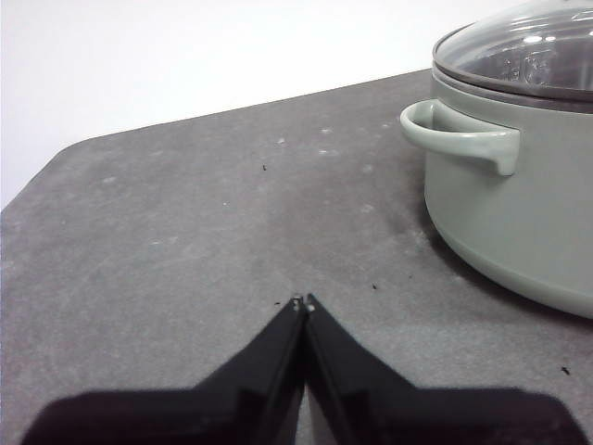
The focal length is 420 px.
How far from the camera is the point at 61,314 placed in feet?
1.117

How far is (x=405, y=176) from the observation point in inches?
17.21

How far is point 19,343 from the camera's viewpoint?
31.9 cm

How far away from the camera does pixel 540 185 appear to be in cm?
20.9

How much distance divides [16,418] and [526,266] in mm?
320

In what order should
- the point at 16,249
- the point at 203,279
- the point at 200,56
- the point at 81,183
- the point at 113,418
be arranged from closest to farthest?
the point at 113,418
the point at 203,279
the point at 16,249
the point at 81,183
the point at 200,56

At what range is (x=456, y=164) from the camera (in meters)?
0.249

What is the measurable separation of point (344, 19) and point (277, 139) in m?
0.279

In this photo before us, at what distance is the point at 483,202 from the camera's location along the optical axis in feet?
0.799

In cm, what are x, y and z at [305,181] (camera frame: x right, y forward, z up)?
(0.2, 46.7, 4.7)

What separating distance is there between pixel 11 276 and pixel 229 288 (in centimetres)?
23.0

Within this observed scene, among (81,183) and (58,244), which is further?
(81,183)

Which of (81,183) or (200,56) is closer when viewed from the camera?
(81,183)

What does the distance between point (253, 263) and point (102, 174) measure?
34.9 centimetres

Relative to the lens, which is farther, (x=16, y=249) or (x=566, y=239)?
(x=16, y=249)

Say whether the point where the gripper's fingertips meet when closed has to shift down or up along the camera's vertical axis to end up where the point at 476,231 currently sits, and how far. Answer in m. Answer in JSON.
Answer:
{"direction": "up", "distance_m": 0.022}

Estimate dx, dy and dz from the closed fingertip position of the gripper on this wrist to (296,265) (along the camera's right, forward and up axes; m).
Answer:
(-0.005, 0.212, -0.008)

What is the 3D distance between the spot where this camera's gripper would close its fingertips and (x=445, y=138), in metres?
0.130

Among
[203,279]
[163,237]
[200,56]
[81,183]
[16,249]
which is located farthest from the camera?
[200,56]

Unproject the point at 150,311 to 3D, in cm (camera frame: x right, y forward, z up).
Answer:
(-11.8, 32.5, -6.8)

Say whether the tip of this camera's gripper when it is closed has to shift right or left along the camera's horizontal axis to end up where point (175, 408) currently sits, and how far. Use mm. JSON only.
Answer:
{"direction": "left", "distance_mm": 16}

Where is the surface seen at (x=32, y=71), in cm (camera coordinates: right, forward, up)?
(-43.8, 68.3, 24.5)

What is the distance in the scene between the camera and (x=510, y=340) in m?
0.250

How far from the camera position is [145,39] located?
2.258ft

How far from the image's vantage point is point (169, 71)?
71.9 centimetres

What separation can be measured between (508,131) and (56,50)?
2.358 ft

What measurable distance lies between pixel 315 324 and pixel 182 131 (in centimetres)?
65.1
